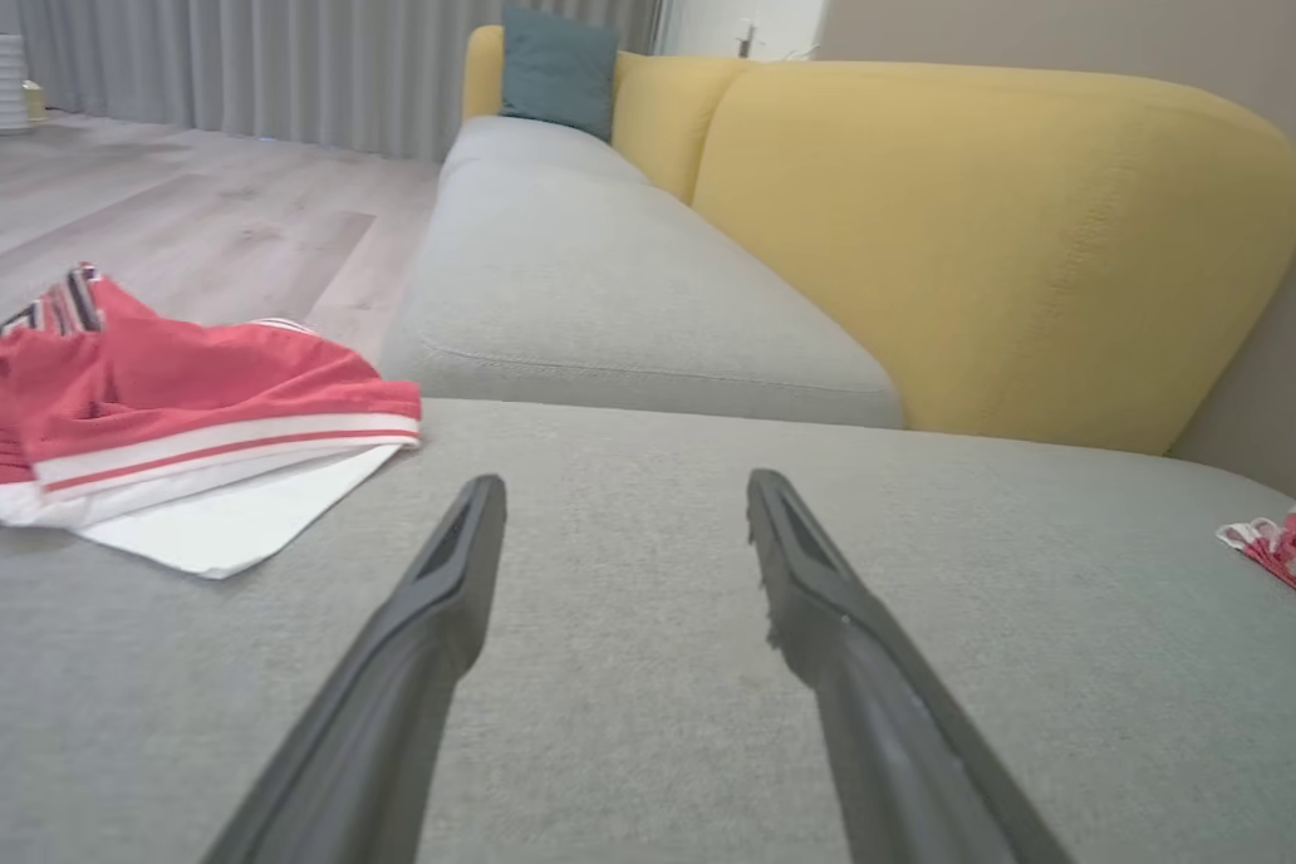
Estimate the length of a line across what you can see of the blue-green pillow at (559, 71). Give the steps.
Actual size ≈ 42.9 cm
Edges: (504, 58), (612, 85)
Apparent size = √((612 - 504)² + (85 - 58)²) = 111 px
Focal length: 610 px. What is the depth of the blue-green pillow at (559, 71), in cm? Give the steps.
Depth = focal length × actual size / apparent size = 610 × 42.9 / 111 = 235.8 cm
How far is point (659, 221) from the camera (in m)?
1.033
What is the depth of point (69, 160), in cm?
210.6
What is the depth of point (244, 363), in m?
0.293
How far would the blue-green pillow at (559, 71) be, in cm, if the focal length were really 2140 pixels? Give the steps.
Depth = focal length × actual size / apparent size = 2140 × 42.9 / 111 = 827.1 cm
